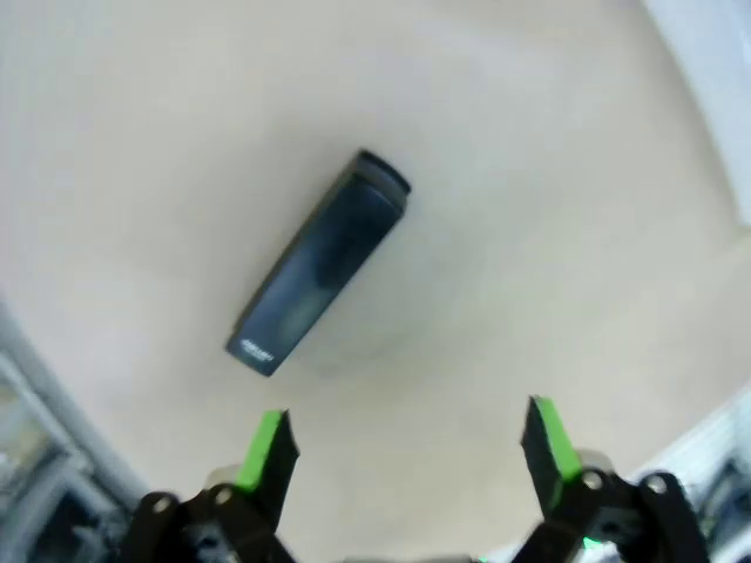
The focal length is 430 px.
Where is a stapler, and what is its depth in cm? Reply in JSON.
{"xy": [319, 262], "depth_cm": 17.7}
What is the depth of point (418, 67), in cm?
19.5
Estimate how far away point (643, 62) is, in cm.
19.2
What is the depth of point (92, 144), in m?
0.197
